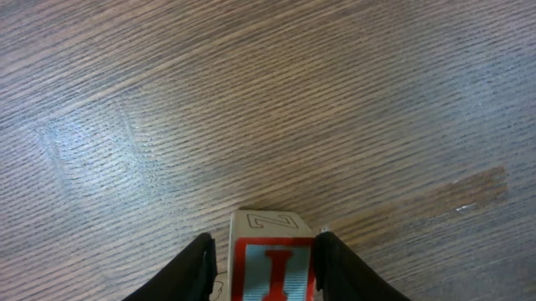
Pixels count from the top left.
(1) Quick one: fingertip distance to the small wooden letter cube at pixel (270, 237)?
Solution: 12 millimetres
